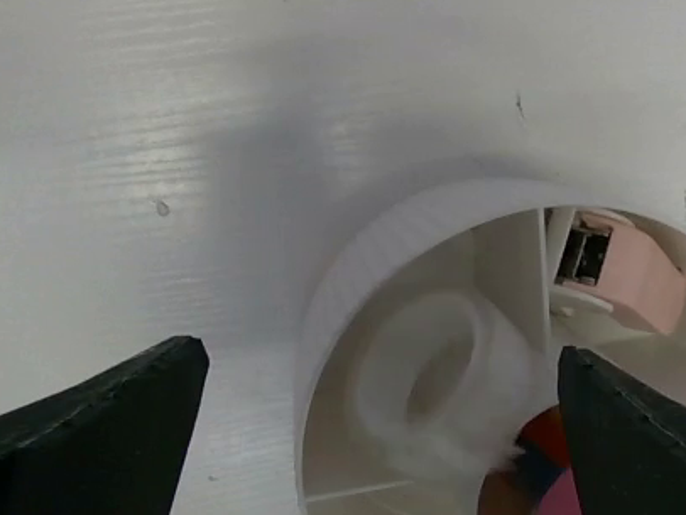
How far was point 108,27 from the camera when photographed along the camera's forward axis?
0.790 feet

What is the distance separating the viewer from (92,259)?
257 millimetres

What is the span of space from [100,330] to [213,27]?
0.397 feet

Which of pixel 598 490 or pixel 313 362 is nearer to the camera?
pixel 598 490

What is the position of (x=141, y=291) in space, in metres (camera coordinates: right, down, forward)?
(-0.077, 0.013, 0.261)

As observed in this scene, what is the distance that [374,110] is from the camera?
0.830ft

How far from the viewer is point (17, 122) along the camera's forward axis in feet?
0.804

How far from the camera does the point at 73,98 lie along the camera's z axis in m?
0.245

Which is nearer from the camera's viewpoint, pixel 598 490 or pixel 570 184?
pixel 598 490

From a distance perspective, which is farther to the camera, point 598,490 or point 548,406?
point 548,406

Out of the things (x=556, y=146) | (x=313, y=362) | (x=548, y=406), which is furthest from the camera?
(x=556, y=146)

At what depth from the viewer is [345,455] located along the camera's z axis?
18.8cm

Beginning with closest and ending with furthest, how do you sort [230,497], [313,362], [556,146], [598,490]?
[598,490], [313,362], [556,146], [230,497]

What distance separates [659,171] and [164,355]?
0.220m

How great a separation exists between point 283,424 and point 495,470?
13.0cm

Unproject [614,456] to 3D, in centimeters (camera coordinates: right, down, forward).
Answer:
(4.5, 3.3, 10.5)

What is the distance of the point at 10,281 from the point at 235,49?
119 mm

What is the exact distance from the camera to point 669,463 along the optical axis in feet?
0.272

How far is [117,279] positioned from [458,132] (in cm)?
14.2

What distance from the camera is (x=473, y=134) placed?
0.258m

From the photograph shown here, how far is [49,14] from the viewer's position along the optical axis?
0.238m

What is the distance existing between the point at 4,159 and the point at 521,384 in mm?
196

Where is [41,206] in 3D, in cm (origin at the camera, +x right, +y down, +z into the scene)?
(-10.9, -1.8, 25.2)
